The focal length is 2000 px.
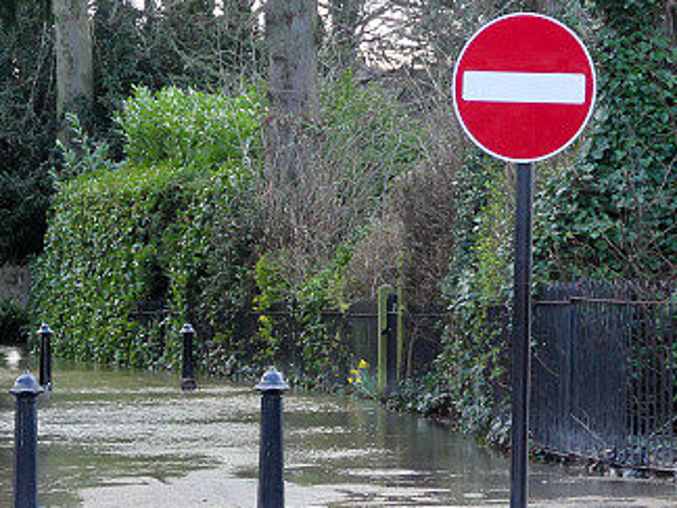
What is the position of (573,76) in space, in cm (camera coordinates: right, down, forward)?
(132, -100, 1120)

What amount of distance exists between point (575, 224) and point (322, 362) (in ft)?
35.5

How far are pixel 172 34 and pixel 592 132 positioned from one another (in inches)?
986

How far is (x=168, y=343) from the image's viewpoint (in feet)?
107

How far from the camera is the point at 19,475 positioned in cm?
1217

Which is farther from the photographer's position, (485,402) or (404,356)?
(404,356)

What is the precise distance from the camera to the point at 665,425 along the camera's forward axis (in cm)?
1571

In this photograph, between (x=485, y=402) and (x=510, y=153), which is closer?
(x=510, y=153)

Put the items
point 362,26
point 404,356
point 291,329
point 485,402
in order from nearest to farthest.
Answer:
point 485,402, point 404,356, point 291,329, point 362,26

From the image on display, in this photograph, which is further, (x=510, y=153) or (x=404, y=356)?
(x=404, y=356)

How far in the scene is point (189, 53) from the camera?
41.9m

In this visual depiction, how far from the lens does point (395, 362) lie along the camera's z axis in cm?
2433

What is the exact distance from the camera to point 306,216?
2830cm

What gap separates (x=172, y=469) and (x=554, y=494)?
3625mm

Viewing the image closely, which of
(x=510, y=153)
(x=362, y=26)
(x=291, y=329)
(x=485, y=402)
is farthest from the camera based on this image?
(x=362, y=26)

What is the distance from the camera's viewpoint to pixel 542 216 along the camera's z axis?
1735cm

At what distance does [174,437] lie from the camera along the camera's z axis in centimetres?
1971

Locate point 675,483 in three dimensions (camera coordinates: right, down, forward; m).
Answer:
(2.57, 1.76, 15.25)

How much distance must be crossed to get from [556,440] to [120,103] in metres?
25.0

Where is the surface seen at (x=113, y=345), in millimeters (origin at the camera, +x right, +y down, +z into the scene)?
(-3775, 1543, 34520)

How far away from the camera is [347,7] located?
41908 mm

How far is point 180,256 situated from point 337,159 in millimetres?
4273

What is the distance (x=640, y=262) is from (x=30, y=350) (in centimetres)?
2658
